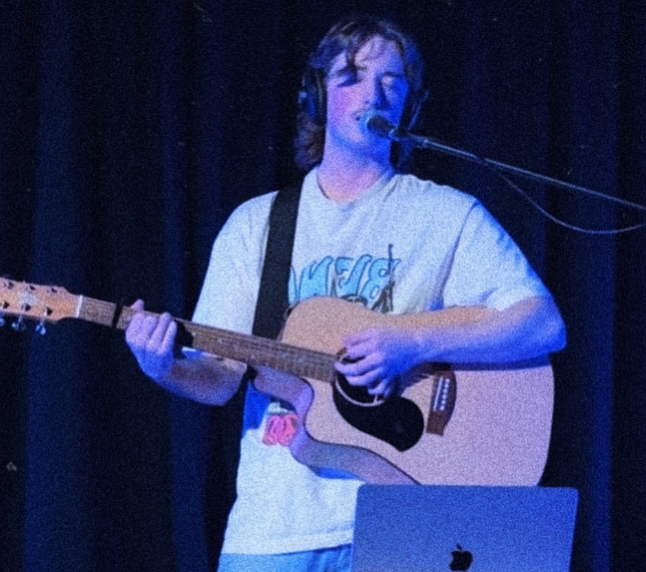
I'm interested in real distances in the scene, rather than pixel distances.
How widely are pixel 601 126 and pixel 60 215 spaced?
6.71ft

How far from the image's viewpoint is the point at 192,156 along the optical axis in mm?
7211

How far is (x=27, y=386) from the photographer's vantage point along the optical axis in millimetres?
6752

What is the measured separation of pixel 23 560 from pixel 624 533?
2.16 metres

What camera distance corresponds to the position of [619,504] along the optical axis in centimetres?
798

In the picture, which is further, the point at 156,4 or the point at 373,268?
the point at 156,4

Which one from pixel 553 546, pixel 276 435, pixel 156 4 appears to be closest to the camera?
pixel 553 546

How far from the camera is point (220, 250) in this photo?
6.17 metres

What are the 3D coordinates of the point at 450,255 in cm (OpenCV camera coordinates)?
(30, -7, 607)

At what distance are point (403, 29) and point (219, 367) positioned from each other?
1.47 meters

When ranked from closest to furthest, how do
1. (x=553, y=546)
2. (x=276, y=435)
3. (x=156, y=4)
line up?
(x=553, y=546) → (x=276, y=435) → (x=156, y=4)

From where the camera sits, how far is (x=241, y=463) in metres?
5.81

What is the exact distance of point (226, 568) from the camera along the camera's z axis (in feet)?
18.4

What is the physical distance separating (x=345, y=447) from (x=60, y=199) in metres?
1.39

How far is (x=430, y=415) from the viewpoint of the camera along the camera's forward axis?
19.4 feet

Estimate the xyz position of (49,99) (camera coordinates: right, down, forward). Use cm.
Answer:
(-72, -49, 675)

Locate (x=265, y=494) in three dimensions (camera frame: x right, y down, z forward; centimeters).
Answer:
(-13, 45, 559)

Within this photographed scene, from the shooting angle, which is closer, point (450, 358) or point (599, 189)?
point (450, 358)

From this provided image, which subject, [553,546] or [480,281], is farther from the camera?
[480,281]

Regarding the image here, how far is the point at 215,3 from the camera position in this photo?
718 cm

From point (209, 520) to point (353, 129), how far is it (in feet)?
4.37

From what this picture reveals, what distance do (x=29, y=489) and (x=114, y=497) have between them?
15.5 inches

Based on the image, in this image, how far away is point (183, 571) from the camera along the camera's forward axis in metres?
6.81
